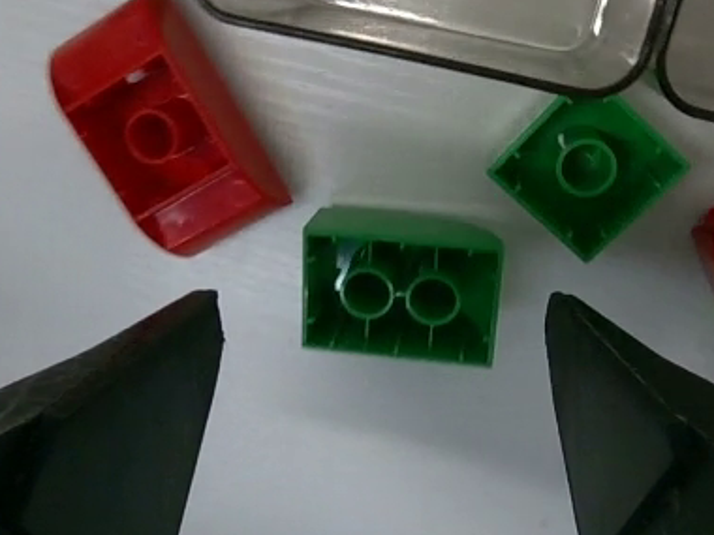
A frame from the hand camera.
How wide must the gripper open to fit around the green lego at [403, 284]? Spell it out.
Answer: Five centimetres.
What is the direct line distance between the green lego at [403, 284] and the red lego at [143, 96]? Spell it out.
Answer: Eight centimetres.
Whats the length of the red lego at [143, 96]
Spell it out.
Answer: Six centimetres.
Is the red lego at [143, 96] more than 6 centimetres wide, edge to edge? Yes or no?
Answer: No.
